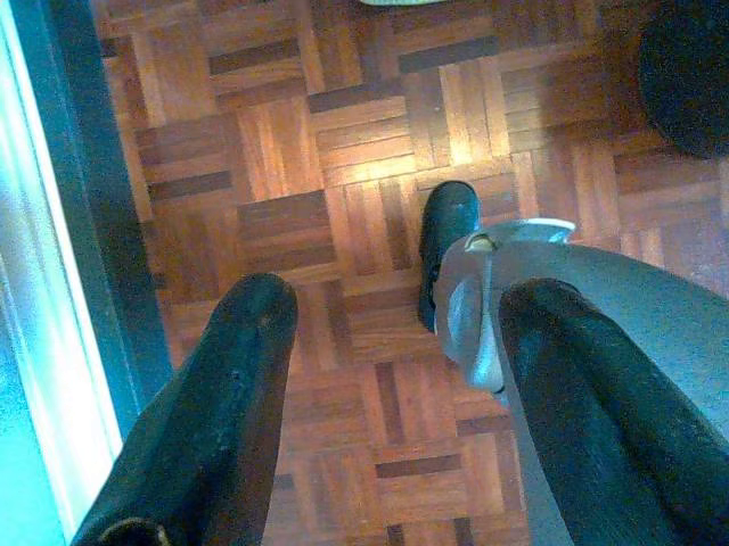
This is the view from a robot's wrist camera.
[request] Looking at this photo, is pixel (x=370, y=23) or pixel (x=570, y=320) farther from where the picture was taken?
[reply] pixel (x=370, y=23)
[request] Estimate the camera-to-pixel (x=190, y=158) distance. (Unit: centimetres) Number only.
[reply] 65.1
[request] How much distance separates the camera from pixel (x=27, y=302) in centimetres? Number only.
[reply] 49.8
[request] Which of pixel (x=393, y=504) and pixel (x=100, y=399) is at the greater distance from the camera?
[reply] pixel (x=393, y=504)
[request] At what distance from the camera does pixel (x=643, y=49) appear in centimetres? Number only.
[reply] 56.2
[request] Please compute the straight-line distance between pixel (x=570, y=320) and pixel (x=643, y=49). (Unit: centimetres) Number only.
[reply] 63.1
